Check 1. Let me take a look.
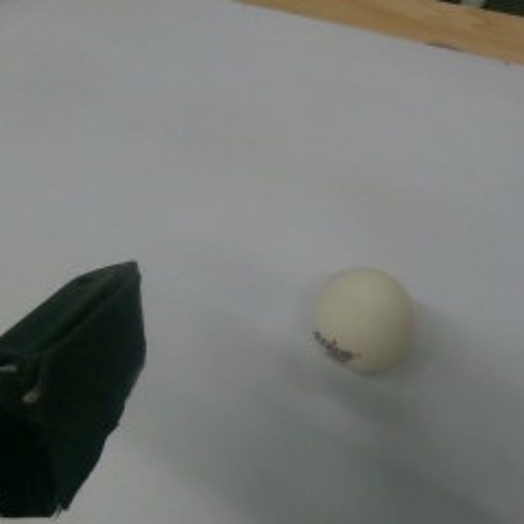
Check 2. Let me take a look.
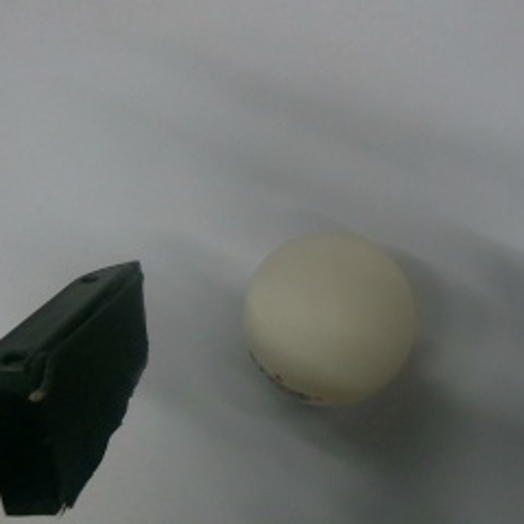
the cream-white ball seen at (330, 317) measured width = 4 cm
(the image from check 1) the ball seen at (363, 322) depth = 17 cm
